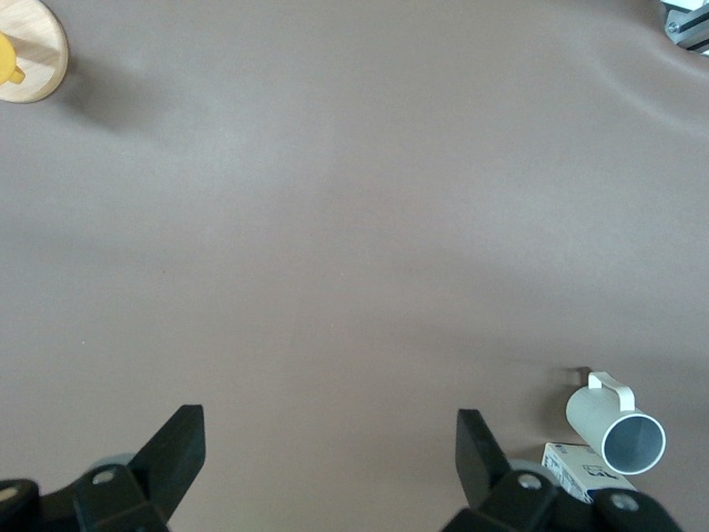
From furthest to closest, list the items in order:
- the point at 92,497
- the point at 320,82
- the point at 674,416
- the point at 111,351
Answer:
1. the point at 674,416
2. the point at 111,351
3. the point at 320,82
4. the point at 92,497

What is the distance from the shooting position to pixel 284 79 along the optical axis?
0.546 m

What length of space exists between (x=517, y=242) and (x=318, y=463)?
16.94 inches

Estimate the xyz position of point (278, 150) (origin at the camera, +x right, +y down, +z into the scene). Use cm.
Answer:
(-10.4, -15.8, 56.0)

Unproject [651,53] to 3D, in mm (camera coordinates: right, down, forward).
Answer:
(383, -283, 555)

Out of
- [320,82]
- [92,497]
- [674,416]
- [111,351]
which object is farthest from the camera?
[674,416]

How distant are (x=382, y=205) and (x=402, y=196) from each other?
2.9cm

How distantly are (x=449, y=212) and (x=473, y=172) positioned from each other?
61mm

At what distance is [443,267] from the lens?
23.29 inches

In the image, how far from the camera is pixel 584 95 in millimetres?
561

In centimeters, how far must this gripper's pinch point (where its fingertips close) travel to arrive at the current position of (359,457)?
51.6

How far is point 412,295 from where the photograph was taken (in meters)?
0.597

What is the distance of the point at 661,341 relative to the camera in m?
0.619

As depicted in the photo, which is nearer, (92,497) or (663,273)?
(92,497)

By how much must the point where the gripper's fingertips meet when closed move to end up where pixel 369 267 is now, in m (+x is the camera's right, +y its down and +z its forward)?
(0.026, -0.066, 0.424)

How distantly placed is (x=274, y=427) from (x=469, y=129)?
49.6 cm

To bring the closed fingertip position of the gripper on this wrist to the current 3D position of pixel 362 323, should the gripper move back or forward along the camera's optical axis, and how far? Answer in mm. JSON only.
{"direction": "forward", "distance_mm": 437}

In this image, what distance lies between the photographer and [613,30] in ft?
1.801

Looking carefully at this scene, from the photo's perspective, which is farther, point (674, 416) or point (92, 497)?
point (674, 416)

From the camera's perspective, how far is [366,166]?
567mm

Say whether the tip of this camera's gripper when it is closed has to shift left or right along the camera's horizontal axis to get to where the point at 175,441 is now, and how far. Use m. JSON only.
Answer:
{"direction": "left", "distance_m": 0.045}

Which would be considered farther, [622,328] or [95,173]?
[622,328]

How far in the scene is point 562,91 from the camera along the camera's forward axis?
55.9 centimetres

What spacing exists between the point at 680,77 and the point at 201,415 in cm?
70.1

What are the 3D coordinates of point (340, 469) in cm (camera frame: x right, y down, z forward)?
(-2.6, 29.5, 63.6)

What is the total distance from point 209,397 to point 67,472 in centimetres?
24.5

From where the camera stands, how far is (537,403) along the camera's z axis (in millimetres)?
629
